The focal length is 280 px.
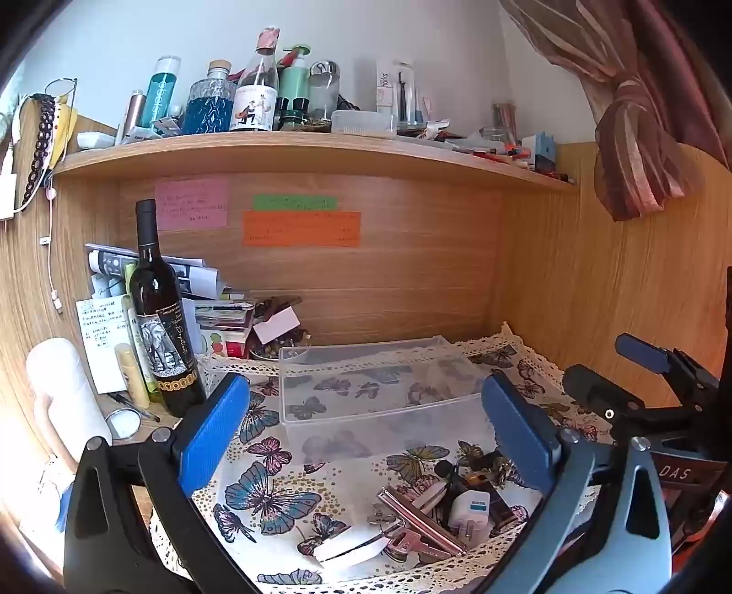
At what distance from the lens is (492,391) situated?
3.69 inches

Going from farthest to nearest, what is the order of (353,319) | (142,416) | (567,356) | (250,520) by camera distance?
1. (353,319)
2. (567,356)
3. (142,416)
4. (250,520)

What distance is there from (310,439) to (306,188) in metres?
0.384

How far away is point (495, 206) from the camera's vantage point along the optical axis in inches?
21.59

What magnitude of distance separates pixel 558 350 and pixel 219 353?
56.5 centimetres

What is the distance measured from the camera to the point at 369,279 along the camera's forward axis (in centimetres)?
53.0

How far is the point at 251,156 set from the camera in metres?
0.281

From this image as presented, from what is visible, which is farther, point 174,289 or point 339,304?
point 339,304

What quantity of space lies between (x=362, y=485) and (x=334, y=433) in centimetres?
6.7

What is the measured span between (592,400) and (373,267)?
1.477ft

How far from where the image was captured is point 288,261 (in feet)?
1.574

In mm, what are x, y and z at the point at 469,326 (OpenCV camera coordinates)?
(242, 73, 624)

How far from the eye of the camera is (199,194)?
1.302 ft

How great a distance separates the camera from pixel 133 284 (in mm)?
247

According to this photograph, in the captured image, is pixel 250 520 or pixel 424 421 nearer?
pixel 250 520

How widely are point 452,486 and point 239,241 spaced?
47.0 cm

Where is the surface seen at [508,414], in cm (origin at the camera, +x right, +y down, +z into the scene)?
(4.8, 4.1, 8.1)

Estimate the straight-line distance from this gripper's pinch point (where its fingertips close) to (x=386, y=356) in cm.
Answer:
37.2

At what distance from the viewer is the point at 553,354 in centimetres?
42.3

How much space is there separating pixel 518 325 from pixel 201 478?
58.3 cm

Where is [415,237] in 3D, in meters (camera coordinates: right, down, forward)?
(0.094, -0.110, 0.528)

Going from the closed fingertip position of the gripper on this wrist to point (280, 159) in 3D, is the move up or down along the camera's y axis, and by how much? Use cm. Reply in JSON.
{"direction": "up", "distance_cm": 20.3}

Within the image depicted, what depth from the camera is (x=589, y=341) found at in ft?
1.138

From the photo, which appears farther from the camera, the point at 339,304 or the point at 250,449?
the point at 339,304

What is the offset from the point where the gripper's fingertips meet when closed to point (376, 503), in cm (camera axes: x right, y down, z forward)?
(1.1, 17.3, 9.3)

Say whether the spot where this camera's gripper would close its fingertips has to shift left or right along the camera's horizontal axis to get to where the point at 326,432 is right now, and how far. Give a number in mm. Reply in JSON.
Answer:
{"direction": "left", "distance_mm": 39}

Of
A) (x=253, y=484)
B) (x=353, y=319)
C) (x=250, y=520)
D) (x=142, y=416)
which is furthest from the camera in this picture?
(x=353, y=319)
